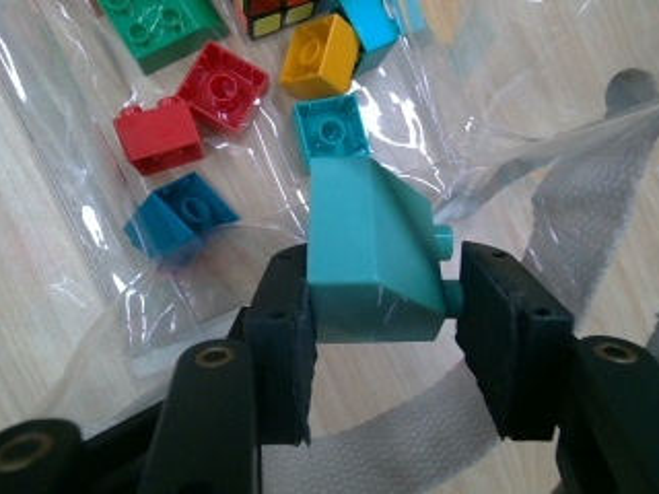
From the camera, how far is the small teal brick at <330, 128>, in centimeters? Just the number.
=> 22.0
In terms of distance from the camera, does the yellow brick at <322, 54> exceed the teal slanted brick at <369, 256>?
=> Yes.
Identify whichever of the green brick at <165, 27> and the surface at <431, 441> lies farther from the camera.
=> green brick at <165, 27>
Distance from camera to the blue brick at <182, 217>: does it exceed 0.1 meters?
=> Yes.
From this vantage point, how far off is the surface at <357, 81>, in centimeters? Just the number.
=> 24.4
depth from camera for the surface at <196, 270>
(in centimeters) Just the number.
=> 22.4
